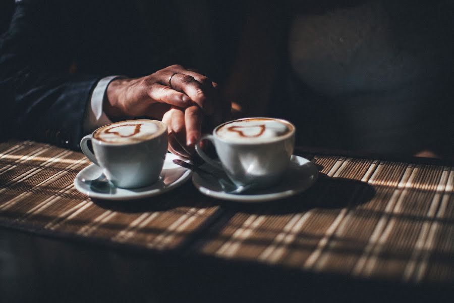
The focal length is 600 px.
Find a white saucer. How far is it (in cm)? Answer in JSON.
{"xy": [280, 191], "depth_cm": 67.8}
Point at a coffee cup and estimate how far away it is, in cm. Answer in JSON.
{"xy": [252, 149], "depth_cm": 65.0}
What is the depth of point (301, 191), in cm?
66.8
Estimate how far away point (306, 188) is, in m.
0.672
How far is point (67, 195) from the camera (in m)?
0.735
